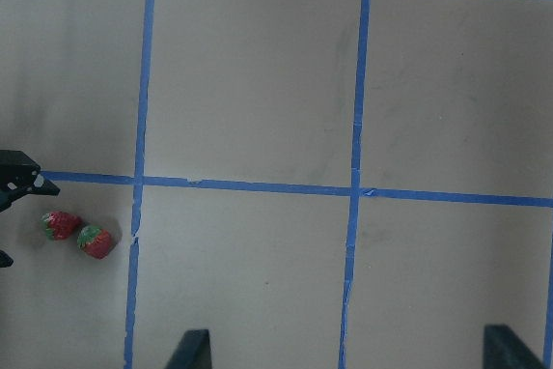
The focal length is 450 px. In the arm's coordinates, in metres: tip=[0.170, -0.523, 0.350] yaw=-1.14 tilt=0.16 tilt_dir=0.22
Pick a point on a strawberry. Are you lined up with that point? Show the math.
Strawberry: at (59, 223)
Going straight down, the gripper lands at: (314, 242)
Offset right in the image ≈ -0.274 m
Offset up in the image ≈ 0.028 m
Image right, in the arm's axes = (cos(yaw), sin(yaw)) = (cos(-1.14), sin(-1.14)) = (0.418, -0.909)
Image up, in the arm's axes = (-sin(yaw), cos(yaw)) = (0.909, 0.418)
Move = offset right × image right + offset up × image up = -0.274 × (0.418, -0.909) + 0.028 × (0.909, 0.418) = (-0.089, 0.261) m
New position = tip + move = (0.170, -0.523) + (-0.089, 0.261) = (0.081, -0.262) m
Length of the move = √((-0.089)² + 0.261²) = 0.276 m
Lined up (within 0.02 m)? 0.276 ≥ 0.02, so no
